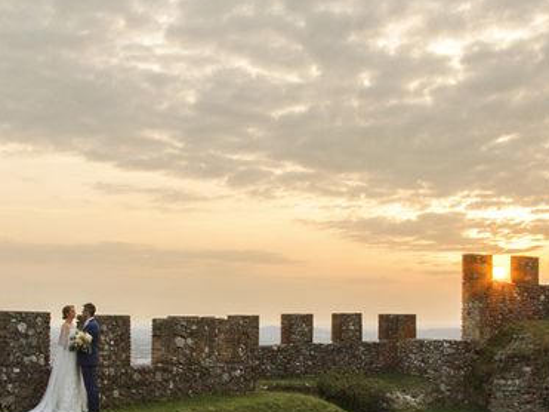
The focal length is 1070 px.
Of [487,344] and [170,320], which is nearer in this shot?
[170,320]

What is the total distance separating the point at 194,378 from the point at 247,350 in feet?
8.11

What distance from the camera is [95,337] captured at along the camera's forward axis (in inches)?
786

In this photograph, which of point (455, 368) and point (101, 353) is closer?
point (101, 353)

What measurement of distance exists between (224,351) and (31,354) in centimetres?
667

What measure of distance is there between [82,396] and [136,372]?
7.21 feet

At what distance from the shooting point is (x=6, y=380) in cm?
1890

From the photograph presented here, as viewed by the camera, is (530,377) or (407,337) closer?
(530,377)

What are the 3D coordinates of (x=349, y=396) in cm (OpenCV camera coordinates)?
(211, 529, 3006)

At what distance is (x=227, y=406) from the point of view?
22.8 meters

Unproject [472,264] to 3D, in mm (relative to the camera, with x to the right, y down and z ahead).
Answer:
(6424, 1894, 34633)

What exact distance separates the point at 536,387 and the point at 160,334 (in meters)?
13.0

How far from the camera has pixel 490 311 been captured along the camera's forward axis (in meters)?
34.1

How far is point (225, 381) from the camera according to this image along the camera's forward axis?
80.9ft

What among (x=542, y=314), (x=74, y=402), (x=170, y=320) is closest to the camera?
(x=74, y=402)

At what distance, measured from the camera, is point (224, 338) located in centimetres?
2526

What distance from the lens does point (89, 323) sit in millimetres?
19864

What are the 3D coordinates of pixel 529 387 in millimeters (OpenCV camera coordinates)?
(7381, 5251, 31138)

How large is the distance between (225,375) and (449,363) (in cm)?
1066

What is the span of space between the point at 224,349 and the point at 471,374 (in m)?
10.7

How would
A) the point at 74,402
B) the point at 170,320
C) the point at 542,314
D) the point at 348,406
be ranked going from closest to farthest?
the point at 74,402
the point at 170,320
the point at 348,406
the point at 542,314

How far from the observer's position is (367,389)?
100 feet

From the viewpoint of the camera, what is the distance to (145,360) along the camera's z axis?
2357 centimetres
